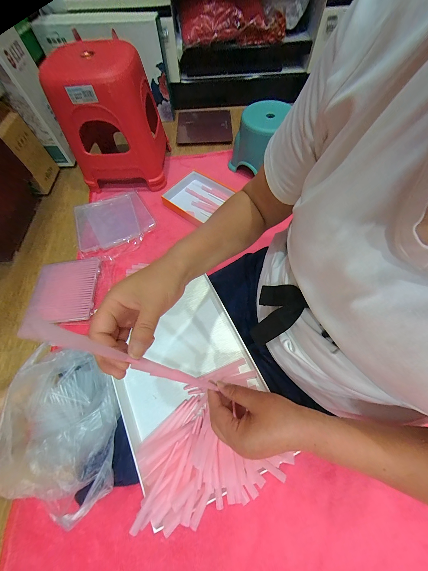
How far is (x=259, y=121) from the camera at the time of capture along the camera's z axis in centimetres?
72.1

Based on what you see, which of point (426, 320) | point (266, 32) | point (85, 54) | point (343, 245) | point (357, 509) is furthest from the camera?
point (266, 32)

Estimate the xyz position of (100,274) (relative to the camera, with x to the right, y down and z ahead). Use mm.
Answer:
(-354, -34, 630)

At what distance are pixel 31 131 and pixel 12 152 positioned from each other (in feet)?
0.386

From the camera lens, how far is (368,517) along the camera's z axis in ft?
1.308

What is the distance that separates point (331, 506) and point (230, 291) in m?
0.482

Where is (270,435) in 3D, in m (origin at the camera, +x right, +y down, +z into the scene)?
(0.063, 0.166, 0.224)

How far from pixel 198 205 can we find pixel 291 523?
0.894 metres

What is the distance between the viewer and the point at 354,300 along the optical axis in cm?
18.2

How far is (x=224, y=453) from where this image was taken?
305 mm

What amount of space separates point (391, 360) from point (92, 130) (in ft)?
3.656

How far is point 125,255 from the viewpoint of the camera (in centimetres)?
67.9

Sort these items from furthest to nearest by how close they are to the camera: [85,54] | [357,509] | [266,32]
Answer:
1. [266,32]
2. [85,54]
3. [357,509]

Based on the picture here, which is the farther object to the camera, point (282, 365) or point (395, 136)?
point (282, 365)

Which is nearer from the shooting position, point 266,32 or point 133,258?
point 133,258

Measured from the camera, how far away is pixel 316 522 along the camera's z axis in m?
0.401

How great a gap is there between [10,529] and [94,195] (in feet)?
3.127

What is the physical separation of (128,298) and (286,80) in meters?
1.374

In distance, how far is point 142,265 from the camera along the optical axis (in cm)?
65.5

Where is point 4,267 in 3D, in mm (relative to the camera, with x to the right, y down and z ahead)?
(-699, -60, 673)

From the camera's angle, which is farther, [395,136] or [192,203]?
[192,203]

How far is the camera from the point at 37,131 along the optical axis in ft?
2.391

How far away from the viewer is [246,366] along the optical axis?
377mm
